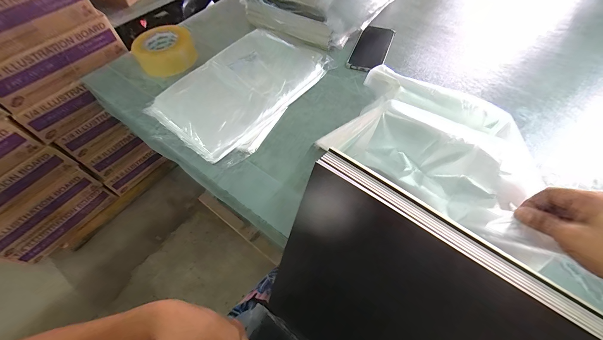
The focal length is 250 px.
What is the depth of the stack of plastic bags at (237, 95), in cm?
54.3
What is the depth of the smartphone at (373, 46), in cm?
61.7
